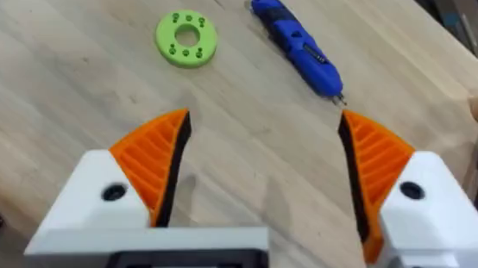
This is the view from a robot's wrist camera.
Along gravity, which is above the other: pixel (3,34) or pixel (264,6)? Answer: pixel (264,6)
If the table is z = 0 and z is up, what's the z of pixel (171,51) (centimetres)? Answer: 1.5
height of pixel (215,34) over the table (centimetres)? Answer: 1.9
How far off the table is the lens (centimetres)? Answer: 45.7
